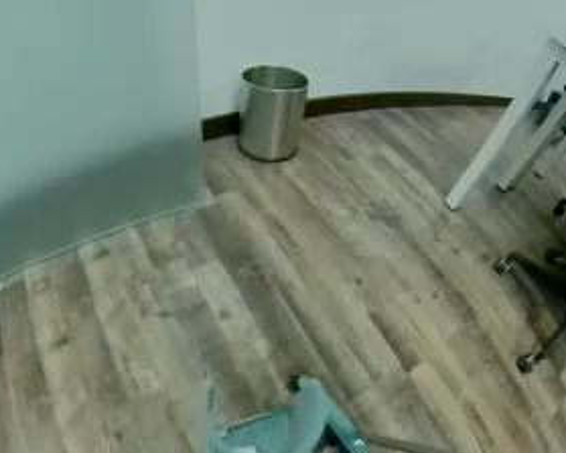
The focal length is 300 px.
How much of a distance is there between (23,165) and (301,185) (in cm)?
87.3

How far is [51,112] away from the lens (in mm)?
620

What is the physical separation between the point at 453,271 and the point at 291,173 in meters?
0.68

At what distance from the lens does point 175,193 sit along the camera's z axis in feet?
3.14

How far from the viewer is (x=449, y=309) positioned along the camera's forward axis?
90.7 cm

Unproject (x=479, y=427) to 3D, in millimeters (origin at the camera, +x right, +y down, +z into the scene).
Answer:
(576, 500, 659)

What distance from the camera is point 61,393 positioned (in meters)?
0.55

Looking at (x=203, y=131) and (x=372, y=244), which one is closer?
(x=372, y=244)

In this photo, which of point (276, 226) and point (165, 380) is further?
point (276, 226)

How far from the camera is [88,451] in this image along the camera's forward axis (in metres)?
0.47

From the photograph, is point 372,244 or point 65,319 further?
point 372,244

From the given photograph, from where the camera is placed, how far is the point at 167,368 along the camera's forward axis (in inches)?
25.22

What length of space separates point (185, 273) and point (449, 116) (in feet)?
6.17

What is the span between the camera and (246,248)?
3.047 feet

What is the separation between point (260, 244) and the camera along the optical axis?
0.95m

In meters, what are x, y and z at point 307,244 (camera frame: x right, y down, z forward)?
(0.076, 0.055, 0.978)

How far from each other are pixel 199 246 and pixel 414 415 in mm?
769
